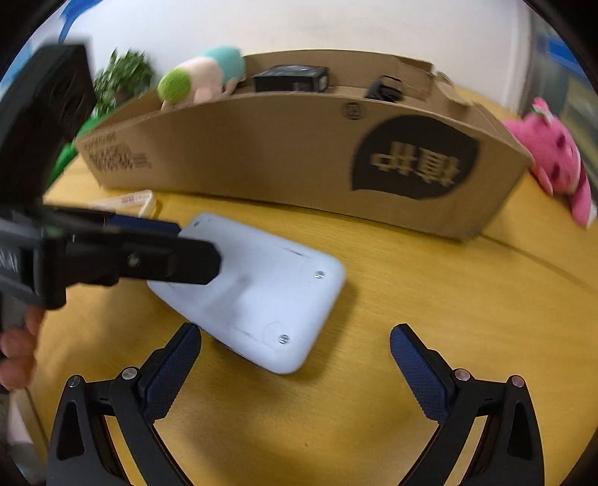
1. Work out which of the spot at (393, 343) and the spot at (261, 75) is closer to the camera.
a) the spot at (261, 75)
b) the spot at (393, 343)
b) the spot at (393, 343)
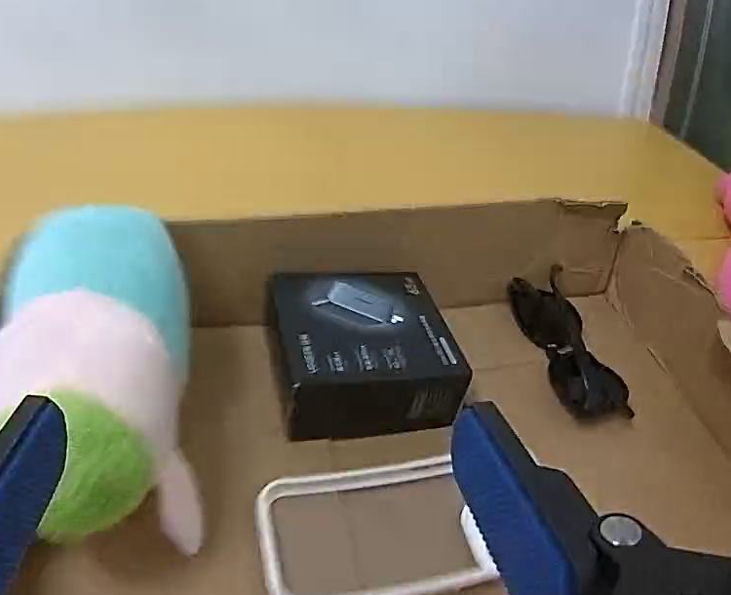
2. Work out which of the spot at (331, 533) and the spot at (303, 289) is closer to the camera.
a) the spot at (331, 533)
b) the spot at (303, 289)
a) the spot at (331, 533)
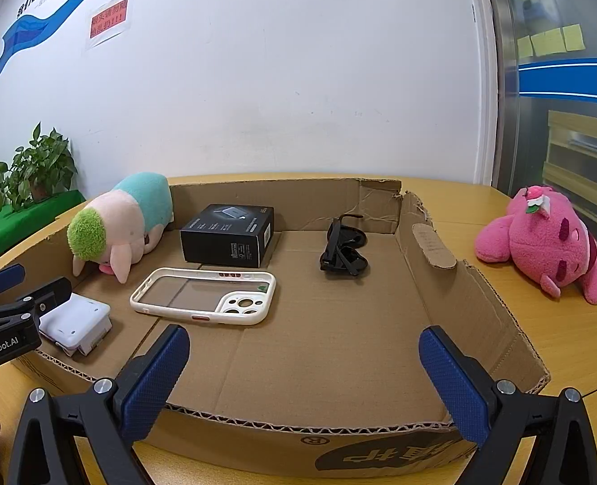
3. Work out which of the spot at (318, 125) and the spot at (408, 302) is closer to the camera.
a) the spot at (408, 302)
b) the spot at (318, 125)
a) the spot at (408, 302)
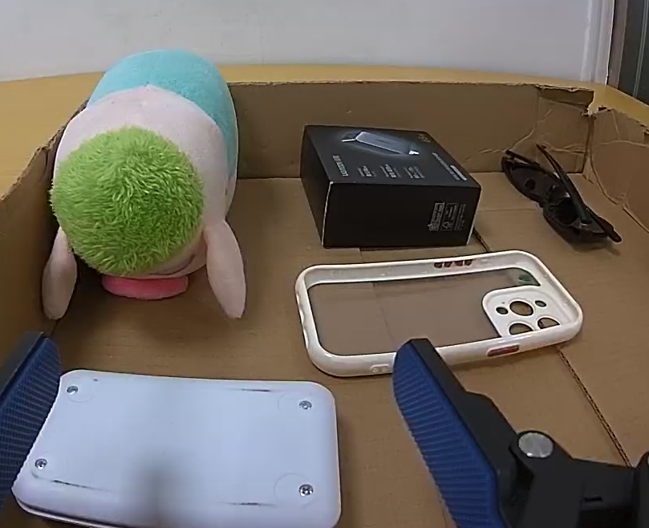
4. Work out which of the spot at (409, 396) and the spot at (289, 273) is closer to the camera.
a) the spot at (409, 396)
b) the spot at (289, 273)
a) the spot at (409, 396)
